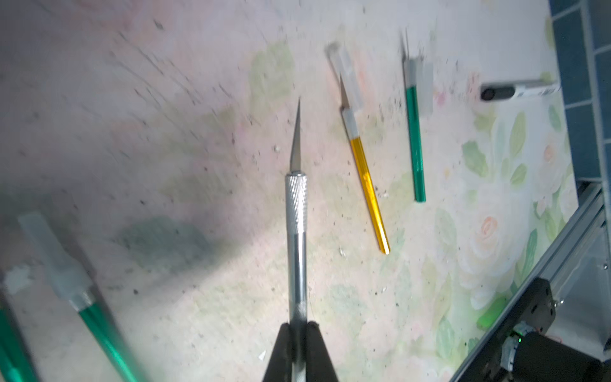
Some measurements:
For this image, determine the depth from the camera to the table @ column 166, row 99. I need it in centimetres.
12 centimetres
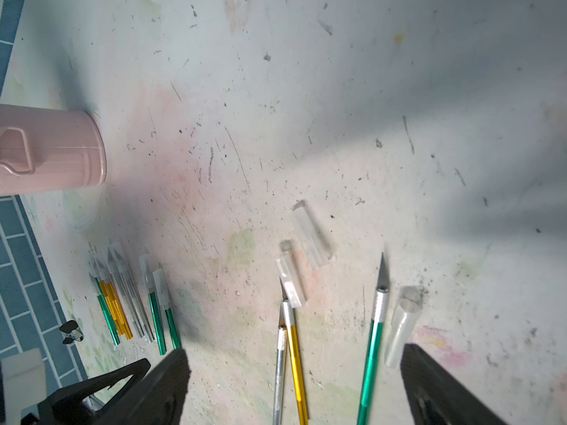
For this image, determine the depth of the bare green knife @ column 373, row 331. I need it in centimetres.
15 centimetres
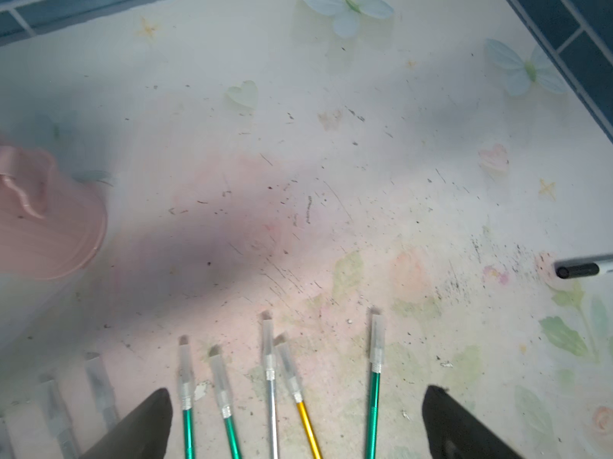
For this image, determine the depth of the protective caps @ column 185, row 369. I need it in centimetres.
21 centimetres
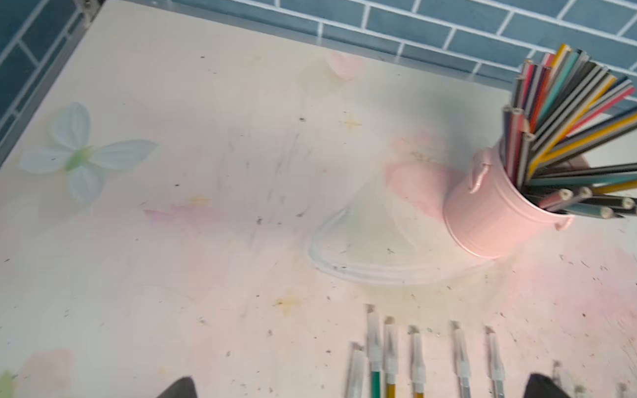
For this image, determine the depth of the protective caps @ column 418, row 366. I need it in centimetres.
30 centimetres
